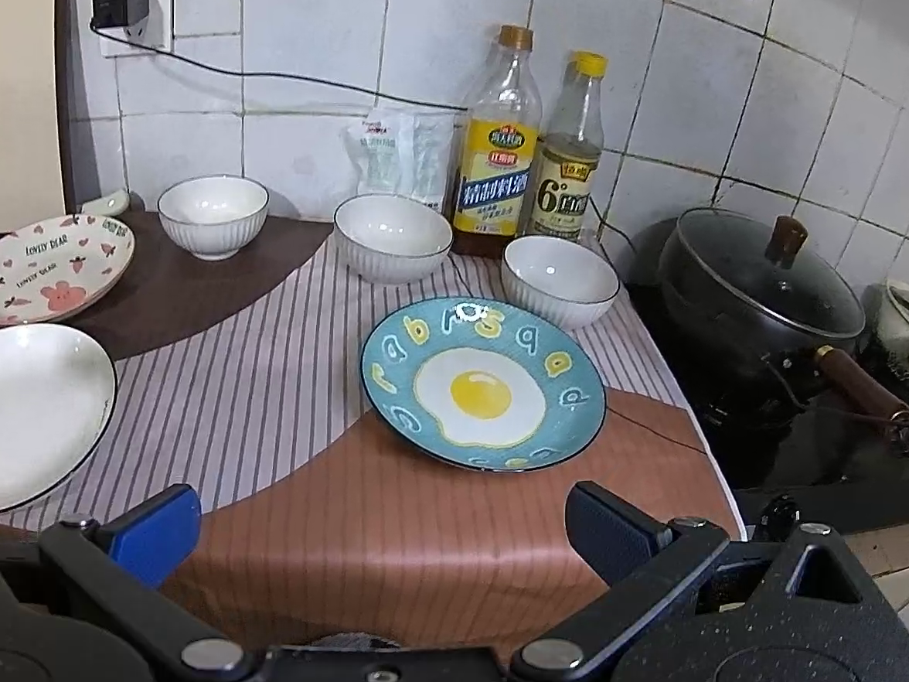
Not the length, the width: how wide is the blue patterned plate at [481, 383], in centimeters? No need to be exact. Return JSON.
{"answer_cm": 20}
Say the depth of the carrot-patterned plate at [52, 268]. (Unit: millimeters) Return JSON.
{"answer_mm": 555}
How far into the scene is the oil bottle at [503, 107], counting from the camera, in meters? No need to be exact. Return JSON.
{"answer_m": 0.54}
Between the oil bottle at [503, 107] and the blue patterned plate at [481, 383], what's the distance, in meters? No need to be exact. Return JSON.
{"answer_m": 0.28}
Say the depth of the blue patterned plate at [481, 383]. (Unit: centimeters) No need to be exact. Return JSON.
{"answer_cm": 48}
